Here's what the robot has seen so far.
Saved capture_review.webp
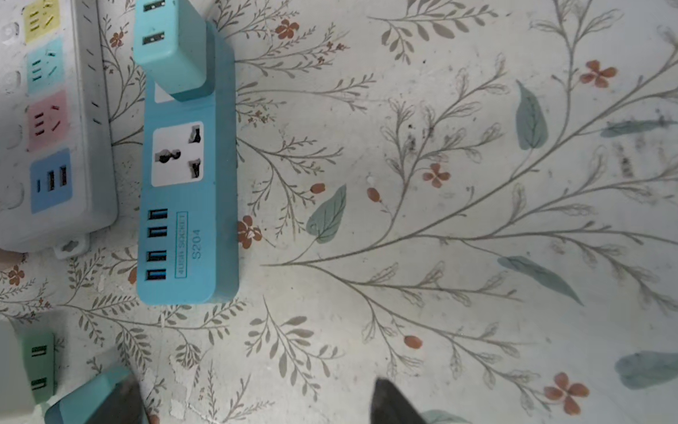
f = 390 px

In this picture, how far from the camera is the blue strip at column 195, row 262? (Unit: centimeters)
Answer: The camera's distance to the blue strip at column 195, row 262 comes out to 19.6 centimeters.
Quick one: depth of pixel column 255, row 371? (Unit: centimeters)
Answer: The camera sees pixel column 255, row 371 at a depth of 21.3 centimeters.
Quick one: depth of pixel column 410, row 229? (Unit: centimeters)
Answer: The estimated depth of pixel column 410, row 229 from the camera is 21.6 centimeters.
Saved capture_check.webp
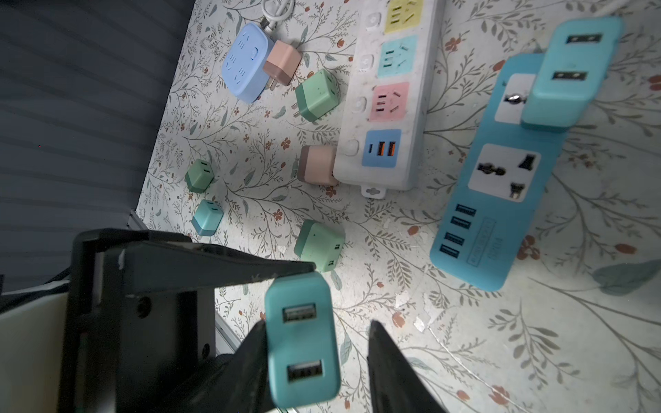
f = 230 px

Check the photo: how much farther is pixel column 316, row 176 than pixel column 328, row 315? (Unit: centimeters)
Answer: Pixel column 316, row 176 is farther from the camera than pixel column 328, row 315 by 17.6 centimeters.
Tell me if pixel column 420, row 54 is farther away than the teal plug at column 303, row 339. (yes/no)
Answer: yes
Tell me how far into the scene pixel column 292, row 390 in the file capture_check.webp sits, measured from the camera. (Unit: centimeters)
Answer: The estimated depth of pixel column 292, row 390 in the file capture_check.webp from the camera is 7.9 centimeters.
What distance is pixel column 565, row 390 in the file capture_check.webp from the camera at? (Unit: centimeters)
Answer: From the lens, pixel column 565, row 390 in the file capture_check.webp is about 15.4 centimeters away.
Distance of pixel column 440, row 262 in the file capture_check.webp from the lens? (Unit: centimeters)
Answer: From the lens, pixel column 440, row 262 in the file capture_check.webp is about 17.9 centimeters away.
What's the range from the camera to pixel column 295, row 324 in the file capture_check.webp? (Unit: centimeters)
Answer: The camera sees pixel column 295, row 324 in the file capture_check.webp at a depth of 8.4 centimeters.
